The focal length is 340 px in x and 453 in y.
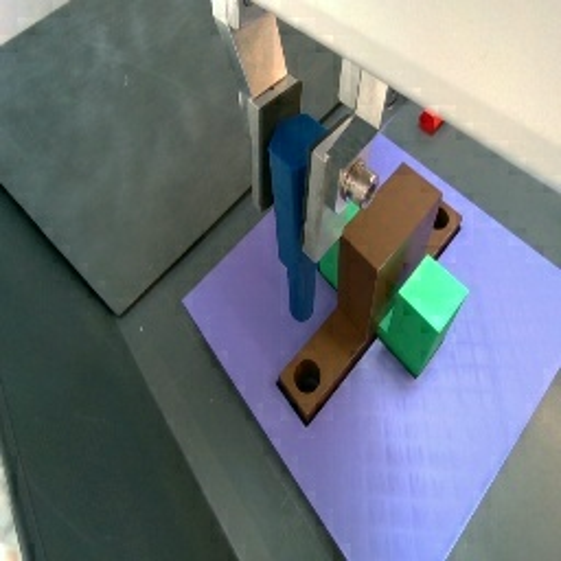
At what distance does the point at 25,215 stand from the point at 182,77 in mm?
190

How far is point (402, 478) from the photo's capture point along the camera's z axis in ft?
0.720

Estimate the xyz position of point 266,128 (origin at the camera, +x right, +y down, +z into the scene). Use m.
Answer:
(-0.003, -0.044, 0.131)

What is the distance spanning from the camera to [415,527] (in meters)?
0.208

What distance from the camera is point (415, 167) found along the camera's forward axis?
0.321m

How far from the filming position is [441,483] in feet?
0.707

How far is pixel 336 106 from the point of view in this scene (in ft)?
1.472

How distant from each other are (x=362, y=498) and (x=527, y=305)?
6.48 inches

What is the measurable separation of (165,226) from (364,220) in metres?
0.234

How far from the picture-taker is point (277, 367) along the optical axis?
26.1cm

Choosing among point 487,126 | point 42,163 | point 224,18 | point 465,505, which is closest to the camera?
point 487,126

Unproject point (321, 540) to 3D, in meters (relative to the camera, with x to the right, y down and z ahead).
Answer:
(0.036, 0.146, 0.257)

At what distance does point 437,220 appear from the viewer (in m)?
0.295

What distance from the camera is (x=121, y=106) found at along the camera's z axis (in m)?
0.340

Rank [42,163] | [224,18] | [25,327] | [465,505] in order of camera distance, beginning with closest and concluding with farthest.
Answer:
[224,18] → [465,505] → [25,327] → [42,163]

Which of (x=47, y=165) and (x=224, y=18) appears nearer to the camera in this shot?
(x=224, y=18)

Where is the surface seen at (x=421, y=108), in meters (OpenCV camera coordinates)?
(0.187, -0.165, 0.429)

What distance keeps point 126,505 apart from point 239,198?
0.271 meters

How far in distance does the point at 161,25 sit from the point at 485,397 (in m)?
0.383

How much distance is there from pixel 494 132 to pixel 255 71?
0.086 metres

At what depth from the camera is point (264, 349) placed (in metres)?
0.268

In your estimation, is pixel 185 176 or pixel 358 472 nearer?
pixel 358 472

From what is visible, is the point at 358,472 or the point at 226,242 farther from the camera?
the point at 226,242
